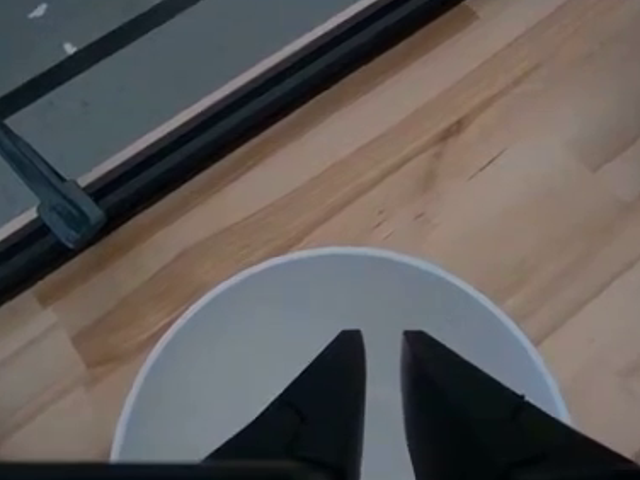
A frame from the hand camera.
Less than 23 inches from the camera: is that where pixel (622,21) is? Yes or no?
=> yes
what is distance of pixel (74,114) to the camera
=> roughly 55.7 inches
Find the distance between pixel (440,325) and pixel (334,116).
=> roughly 5.9 inches
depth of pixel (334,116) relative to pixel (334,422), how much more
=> roughly 9.6 inches
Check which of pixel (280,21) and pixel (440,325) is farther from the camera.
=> pixel (280,21)
